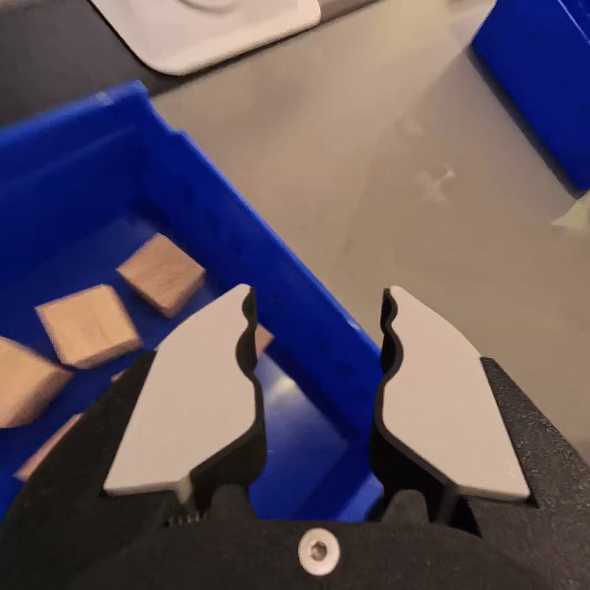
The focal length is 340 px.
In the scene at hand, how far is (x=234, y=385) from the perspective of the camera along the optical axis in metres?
0.082

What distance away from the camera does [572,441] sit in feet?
1.127

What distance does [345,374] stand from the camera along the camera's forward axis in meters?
0.244

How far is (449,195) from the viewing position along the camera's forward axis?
0.395m

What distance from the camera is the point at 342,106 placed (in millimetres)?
385

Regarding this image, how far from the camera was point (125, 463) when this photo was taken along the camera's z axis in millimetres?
66

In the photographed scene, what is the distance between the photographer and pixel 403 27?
1.477ft

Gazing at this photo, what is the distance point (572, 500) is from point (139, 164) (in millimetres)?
283

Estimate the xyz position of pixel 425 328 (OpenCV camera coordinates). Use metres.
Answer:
(0.040, 0.010, 0.100)

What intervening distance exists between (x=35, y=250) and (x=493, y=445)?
28.3cm

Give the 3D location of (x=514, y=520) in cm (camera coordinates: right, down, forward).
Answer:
(3.7, 3.8, 5.3)

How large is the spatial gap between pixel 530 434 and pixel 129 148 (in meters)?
0.260

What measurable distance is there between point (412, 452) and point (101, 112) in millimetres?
229

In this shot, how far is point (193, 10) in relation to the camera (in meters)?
0.359

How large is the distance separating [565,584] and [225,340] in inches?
3.29

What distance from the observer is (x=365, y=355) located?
0.212 metres

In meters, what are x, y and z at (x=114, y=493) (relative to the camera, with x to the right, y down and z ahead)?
(-0.031, 0.035, 0.061)
